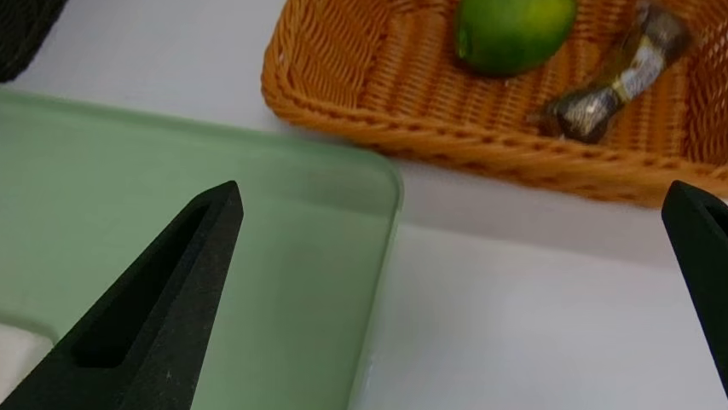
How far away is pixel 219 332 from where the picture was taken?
33.6 centimetres

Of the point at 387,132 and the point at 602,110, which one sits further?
the point at 602,110

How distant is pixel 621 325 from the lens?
1.036 feet

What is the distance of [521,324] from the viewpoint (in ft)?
1.057

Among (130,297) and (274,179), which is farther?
(274,179)

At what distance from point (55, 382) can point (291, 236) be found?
0.951 ft

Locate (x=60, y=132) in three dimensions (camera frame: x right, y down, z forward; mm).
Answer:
(-220, -52, 418)

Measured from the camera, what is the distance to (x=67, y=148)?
0.411m

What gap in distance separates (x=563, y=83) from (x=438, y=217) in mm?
135

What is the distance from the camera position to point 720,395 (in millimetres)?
292

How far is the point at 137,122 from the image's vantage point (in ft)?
1.361

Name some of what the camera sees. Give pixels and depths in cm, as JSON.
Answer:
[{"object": "worktop", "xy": [534, 390], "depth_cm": 30.4}]

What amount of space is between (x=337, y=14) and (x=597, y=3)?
183 mm

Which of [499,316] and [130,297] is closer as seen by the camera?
[130,297]

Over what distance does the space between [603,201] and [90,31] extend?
0.418 metres

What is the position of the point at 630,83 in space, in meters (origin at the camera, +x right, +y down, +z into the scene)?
(0.163, -0.075, 0.330)

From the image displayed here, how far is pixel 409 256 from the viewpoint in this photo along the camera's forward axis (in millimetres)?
349

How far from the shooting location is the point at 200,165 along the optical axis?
394 mm
